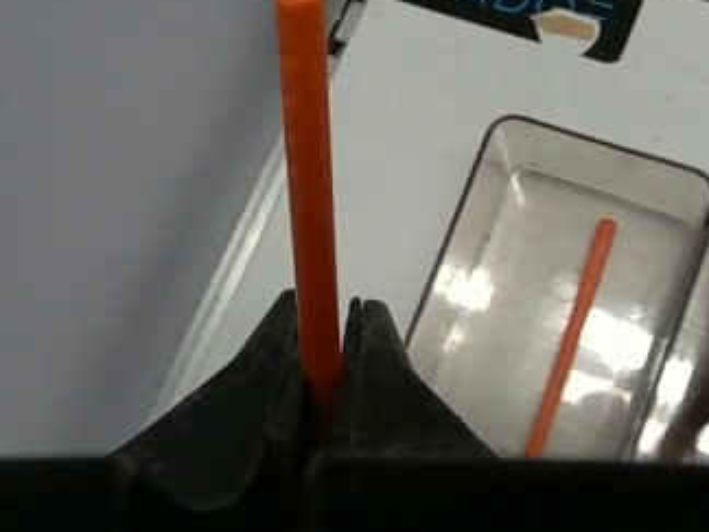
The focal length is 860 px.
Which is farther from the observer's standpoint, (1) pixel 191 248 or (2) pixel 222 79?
(1) pixel 191 248

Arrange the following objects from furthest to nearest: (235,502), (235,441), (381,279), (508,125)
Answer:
(381,279) > (508,125) > (235,441) > (235,502)

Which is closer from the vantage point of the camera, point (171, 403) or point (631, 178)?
point (631, 178)

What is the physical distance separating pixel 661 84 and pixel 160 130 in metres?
0.202

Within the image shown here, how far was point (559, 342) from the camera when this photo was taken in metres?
0.332

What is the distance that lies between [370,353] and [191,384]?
27.7 cm

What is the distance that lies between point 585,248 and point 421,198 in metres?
0.070

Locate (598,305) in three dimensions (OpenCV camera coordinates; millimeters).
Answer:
(94, 15, 331)

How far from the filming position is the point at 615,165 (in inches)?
11.73

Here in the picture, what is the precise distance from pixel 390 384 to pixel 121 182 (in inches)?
10.06

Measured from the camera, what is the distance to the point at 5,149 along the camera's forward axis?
27.2cm

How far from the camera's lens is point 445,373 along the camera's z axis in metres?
0.341

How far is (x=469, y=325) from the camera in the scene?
342mm

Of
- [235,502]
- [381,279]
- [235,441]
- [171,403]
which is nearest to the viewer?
[235,502]

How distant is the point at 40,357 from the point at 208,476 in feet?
0.906

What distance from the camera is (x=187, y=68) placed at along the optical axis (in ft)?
1.127

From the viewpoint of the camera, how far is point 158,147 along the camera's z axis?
0.346 m

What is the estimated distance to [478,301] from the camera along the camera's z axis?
34.3 cm

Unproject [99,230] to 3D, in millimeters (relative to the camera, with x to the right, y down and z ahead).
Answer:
(-98, -14, 332)

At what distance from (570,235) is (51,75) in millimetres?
200

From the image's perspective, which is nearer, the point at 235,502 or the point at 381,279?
the point at 235,502

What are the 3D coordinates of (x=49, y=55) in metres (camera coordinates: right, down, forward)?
(-0.098, -0.068, 0.274)

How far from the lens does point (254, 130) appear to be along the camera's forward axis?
15.97 inches
